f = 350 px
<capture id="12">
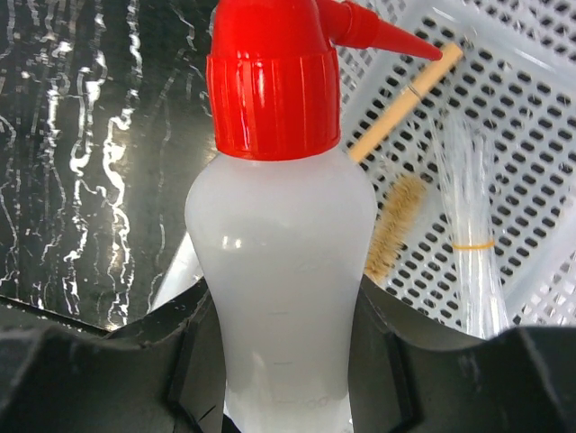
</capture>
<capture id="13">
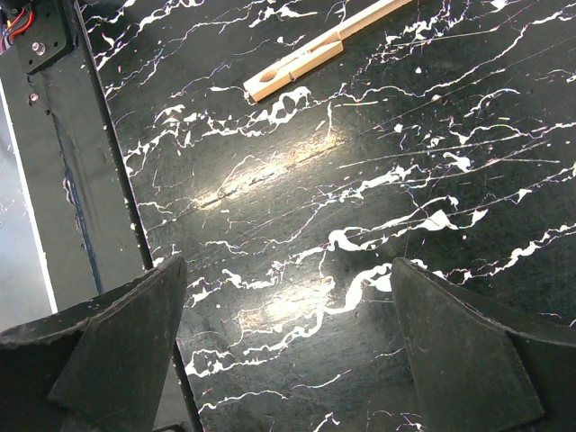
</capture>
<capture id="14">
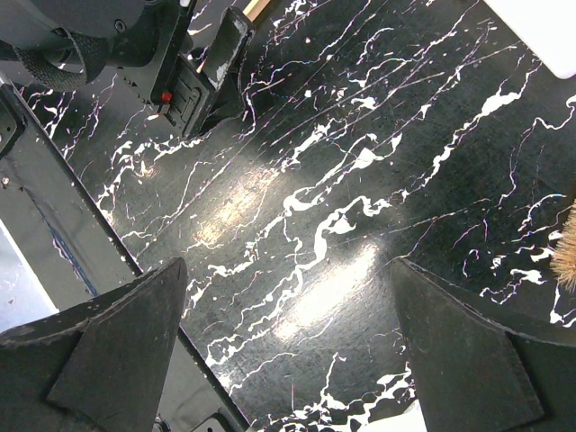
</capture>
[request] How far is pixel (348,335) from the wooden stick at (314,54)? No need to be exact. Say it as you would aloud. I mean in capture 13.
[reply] Two hundred thirty-three millimetres
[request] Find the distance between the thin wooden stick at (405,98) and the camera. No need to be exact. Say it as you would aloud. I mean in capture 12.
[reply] Two hundred fifty-three millimetres
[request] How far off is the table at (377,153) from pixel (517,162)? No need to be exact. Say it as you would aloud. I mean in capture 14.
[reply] One hundred six millimetres
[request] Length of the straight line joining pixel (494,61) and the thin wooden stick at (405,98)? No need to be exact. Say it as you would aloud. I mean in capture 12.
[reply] Seventy-one millimetres
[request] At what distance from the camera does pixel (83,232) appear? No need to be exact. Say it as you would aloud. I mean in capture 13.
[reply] Three hundred sixty-eight millimetres
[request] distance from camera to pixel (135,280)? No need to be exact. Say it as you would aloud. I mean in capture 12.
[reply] Three hundred seventy millimetres
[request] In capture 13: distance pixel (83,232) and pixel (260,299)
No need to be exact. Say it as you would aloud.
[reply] Two hundred ten millimetres
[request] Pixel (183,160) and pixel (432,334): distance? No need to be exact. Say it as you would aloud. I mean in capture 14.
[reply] Three hundred eighteen millimetres
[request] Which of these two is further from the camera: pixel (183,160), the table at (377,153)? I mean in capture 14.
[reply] Pixel (183,160)
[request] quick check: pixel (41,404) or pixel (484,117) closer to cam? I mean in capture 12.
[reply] Pixel (41,404)
